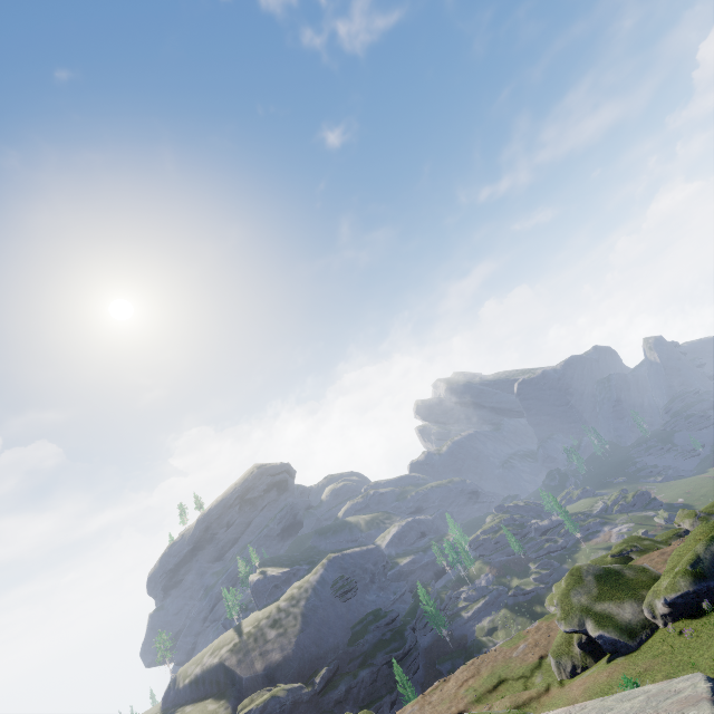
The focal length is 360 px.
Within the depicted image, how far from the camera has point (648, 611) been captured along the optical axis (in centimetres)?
2741

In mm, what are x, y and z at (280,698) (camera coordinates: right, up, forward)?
(-14610, -65371, 68250)

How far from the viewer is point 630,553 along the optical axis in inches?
1895

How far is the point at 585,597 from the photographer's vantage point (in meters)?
31.1

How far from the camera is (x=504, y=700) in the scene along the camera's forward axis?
3148 centimetres

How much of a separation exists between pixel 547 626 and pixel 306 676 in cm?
6131

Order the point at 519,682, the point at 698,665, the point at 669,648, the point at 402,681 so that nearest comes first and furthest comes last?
the point at 698,665 → the point at 669,648 → the point at 519,682 → the point at 402,681

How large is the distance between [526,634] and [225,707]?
6765cm

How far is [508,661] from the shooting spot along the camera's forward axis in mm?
40781

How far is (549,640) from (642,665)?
19116 millimetres

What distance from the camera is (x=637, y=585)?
30141 millimetres

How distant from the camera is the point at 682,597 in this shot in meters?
25.7

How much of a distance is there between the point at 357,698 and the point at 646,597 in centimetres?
7298

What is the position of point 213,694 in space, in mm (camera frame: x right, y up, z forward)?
(-31799, -74857, 79188)

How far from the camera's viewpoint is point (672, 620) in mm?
26141

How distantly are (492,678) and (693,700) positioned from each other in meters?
52.7

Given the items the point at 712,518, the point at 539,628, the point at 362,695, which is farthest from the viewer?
the point at 362,695

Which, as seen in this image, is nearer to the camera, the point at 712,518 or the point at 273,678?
the point at 712,518

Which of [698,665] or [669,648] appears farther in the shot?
[669,648]

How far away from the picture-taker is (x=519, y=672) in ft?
125

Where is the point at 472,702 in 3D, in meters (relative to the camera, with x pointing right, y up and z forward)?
(12.16, -36.36, 37.59)

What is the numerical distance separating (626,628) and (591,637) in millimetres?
2795

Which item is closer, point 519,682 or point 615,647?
point 615,647
